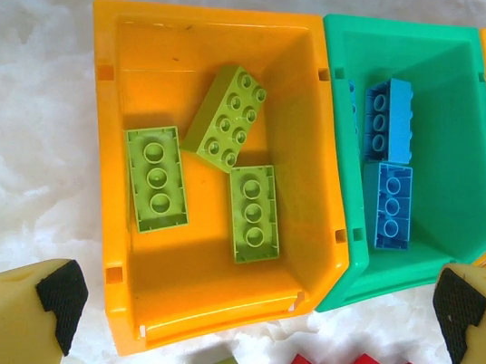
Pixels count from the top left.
Prompt: If y coordinates were measured upward from the bottom edge of the photo, which of the larger green brick at (256, 239) or the small light-green studded plastic brick at (218, 132) would have the larger y?
(A) the small light-green studded plastic brick
(B) the larger green brick
Response: A

Prompt: If the photo is rotated 90 degrees clockwise, which ends up farther right: the small light-green studded plastic brick at (218, 132) or the larger green brick at (256, 239)?
(A) the larger green brick
(B) the small light-green studded plastic brick
Response: B

